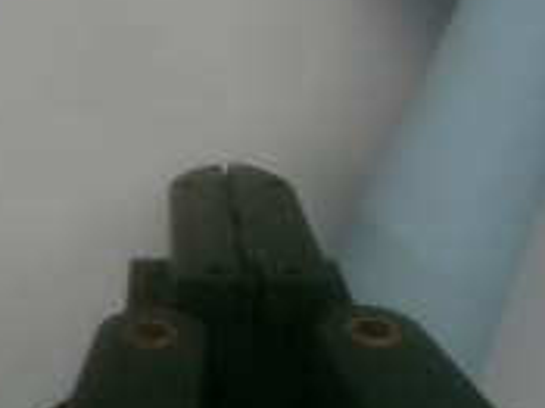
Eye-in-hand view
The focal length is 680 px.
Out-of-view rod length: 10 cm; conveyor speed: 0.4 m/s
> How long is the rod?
10 cm
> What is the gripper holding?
Nothing that can be seen.
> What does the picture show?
A dark gripper with its two fingers together points at a pale, plain surface, with a blurry light blue shape running diagonally on the right.
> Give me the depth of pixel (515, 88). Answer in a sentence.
The camera's distance to pixel (515, 88) comes out to 11.5 centimeters.
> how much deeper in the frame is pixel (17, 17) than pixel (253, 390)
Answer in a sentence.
Behind pixel (253, 390), at a greater camera distance, sits pixel (17, 17), by 5.4 centimeters.
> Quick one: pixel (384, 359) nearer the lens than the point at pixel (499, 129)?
yep
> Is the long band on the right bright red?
No, the long band on the right is light blue.
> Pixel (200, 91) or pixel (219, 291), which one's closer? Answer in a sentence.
From the camera's viewpoint, the closer of pixel (219, 291) and pixel (200, 91) is pixel (219, 291).
